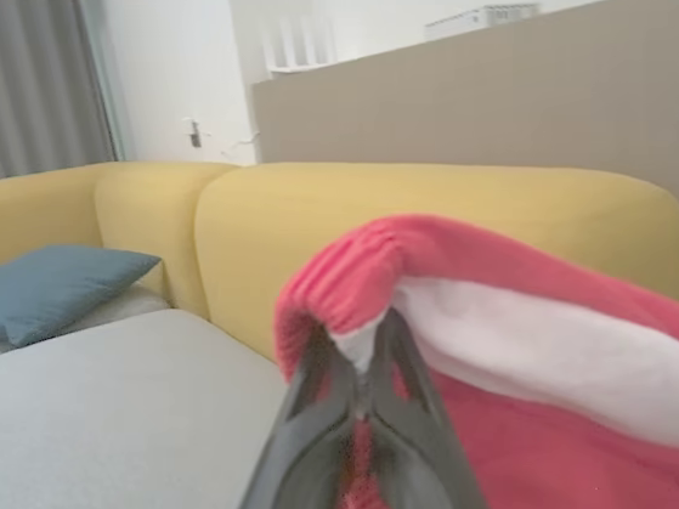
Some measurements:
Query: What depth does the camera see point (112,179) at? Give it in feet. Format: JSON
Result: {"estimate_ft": 7.5}
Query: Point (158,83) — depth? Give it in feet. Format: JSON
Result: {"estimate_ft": 7.9}
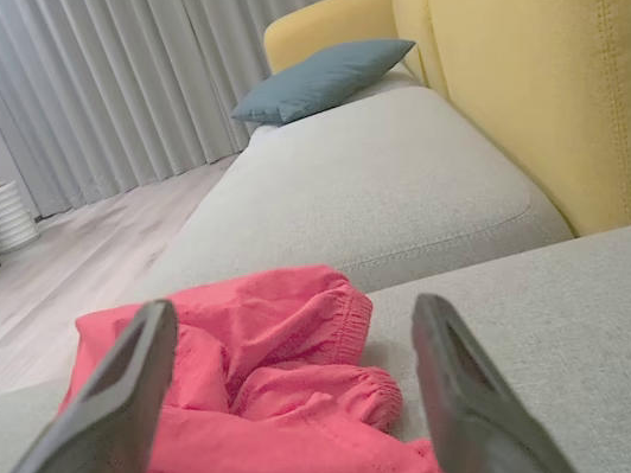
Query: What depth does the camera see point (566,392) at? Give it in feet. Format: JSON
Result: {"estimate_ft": 0.9}
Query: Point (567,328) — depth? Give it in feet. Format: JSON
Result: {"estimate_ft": 1.1}
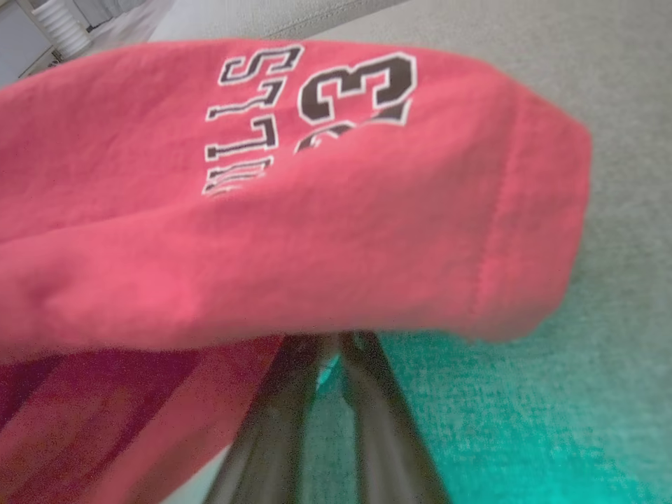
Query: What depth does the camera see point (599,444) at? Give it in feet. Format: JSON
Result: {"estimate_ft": 0.2}
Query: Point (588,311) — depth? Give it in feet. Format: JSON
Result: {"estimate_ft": 0.3}
